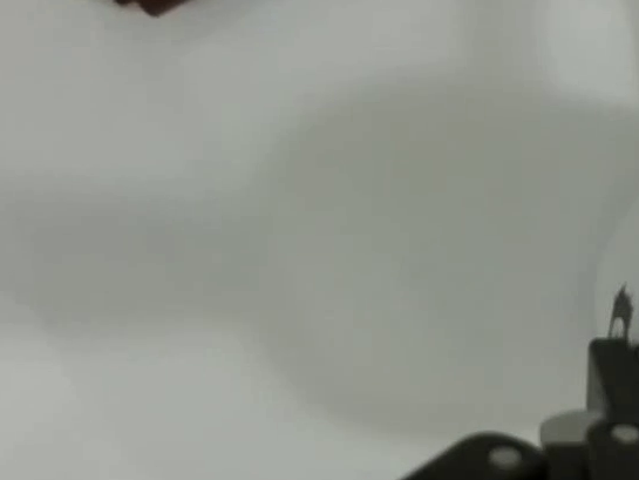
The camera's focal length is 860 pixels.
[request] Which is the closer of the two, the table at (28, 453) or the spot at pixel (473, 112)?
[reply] the spot at pixel (473, 112)
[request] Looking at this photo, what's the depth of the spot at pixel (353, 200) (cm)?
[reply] 21.9cm
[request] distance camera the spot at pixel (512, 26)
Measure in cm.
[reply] 20.3cm
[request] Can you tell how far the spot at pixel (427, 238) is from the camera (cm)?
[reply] 22.0cm
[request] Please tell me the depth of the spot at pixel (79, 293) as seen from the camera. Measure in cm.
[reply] 23.1cm
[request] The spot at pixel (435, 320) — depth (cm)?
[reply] 22.7cm
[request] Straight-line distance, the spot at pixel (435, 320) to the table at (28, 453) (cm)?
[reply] 11.4cm
